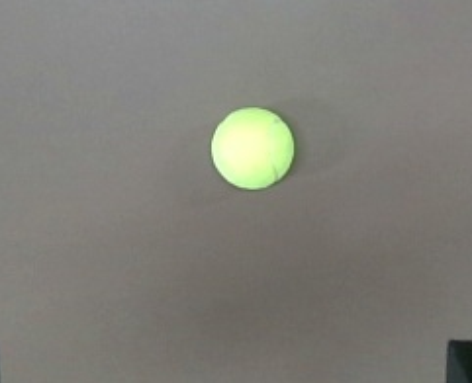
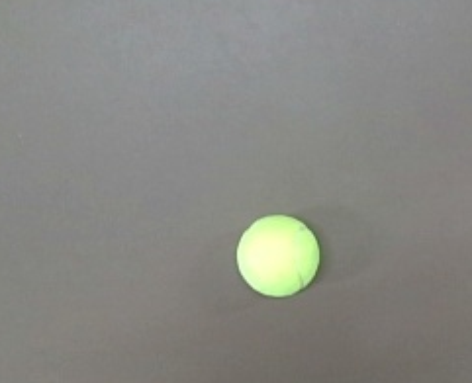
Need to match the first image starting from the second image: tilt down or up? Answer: Down
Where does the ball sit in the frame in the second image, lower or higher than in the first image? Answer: Lower
